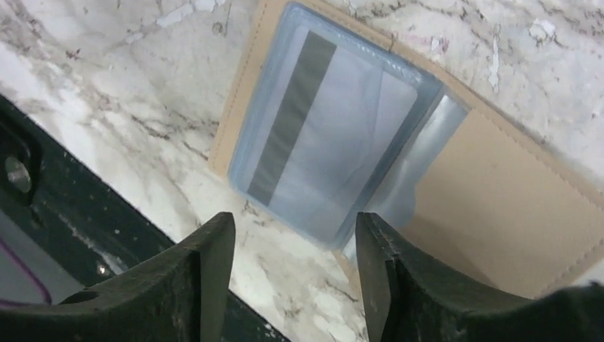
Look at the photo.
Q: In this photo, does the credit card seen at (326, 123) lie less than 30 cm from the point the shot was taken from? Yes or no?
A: yes
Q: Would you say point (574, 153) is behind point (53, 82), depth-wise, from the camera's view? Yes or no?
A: no
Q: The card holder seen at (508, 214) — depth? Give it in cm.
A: 13.9 cm
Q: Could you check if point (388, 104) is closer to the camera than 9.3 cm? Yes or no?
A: no
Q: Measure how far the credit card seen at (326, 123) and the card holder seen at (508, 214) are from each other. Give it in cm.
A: 7.8 cm
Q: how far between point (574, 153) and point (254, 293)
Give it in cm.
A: 18.8 cm
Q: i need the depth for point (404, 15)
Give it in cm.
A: 14.8 cm
